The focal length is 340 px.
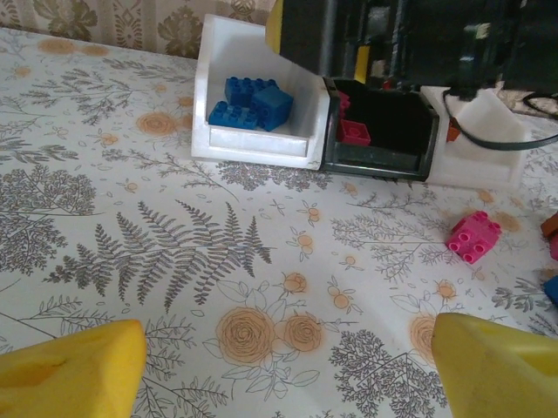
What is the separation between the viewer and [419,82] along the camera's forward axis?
0.698 ft

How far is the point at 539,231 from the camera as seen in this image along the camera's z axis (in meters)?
0.391

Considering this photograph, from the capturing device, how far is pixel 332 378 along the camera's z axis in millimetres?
226

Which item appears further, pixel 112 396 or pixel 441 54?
pixel 441 54

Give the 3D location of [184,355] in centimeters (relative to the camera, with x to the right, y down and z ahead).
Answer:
(-6.2, 9.3, 21.3)

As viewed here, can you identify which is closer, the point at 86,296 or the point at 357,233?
the point at 86,296

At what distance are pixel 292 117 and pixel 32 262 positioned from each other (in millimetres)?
285

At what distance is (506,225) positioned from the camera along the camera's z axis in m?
0.384

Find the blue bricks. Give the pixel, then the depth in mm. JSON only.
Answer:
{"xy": [254, 104], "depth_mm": 376}

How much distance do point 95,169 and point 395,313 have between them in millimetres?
281

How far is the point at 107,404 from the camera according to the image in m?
0.076

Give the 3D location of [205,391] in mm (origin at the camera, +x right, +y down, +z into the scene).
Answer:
(-46, 110, 203)

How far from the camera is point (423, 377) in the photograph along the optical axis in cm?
24.2

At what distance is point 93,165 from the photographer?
297 millimetres

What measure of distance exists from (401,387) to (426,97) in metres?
0.292

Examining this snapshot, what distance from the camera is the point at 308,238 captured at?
0.988 ft

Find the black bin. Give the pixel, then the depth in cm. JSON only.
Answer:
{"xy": [375, 160], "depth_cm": 34.2}

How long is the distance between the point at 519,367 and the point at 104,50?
1.649 feet

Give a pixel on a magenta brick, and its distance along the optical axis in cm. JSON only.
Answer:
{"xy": [355, 131], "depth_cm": 39.2}

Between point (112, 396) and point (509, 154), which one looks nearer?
point (112, 396)
